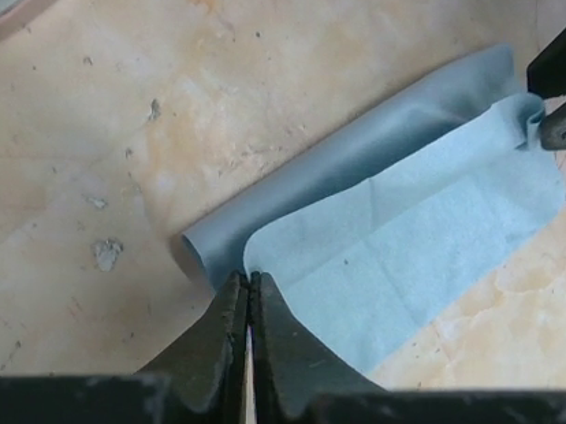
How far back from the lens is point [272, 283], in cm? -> Approximately 13.8cm
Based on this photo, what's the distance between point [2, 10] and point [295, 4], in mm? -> Approximately 88mm
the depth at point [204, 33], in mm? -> Approximately 160mm
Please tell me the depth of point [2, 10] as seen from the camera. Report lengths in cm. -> Approximately 12.8cm
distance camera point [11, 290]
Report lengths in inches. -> Approximately 5.3in
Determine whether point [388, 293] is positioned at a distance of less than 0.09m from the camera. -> No
